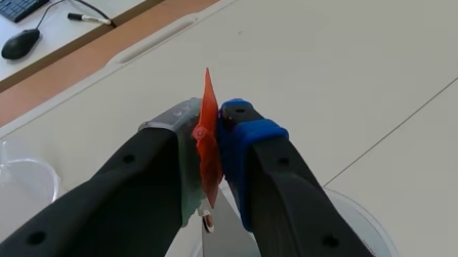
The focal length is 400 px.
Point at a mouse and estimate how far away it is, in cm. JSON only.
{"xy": [19, 44], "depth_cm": 88.4}
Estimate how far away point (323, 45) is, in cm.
40.3
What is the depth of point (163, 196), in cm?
9.8
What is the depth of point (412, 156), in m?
0.302
